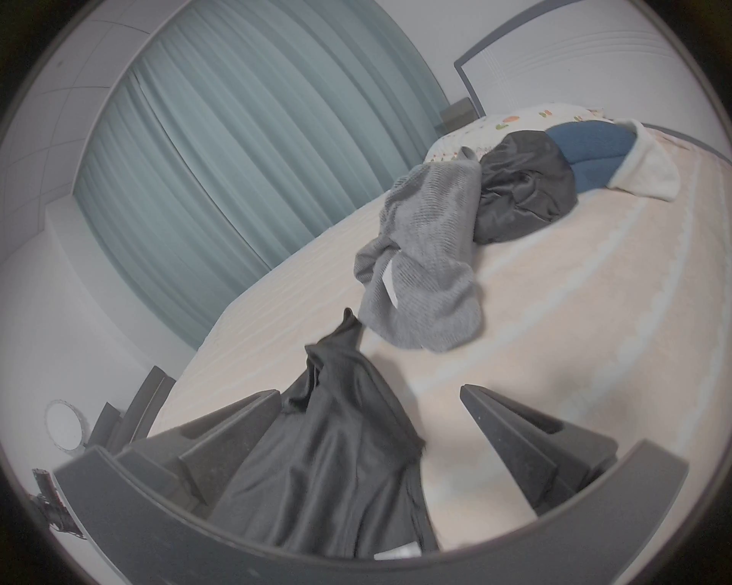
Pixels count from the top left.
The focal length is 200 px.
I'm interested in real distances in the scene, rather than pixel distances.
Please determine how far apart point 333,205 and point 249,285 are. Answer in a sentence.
The distance of point 333,205 from point 249,285 is about 927mm.

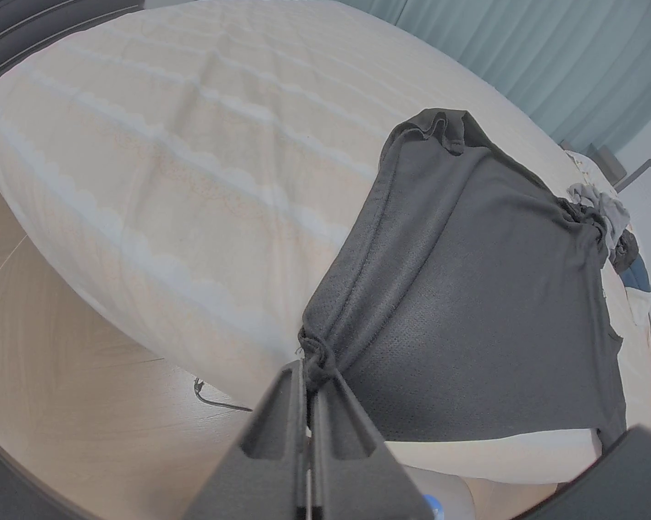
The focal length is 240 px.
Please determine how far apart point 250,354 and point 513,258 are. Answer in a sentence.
The distance of point 250,354 from point 513,258 is about 256mm.

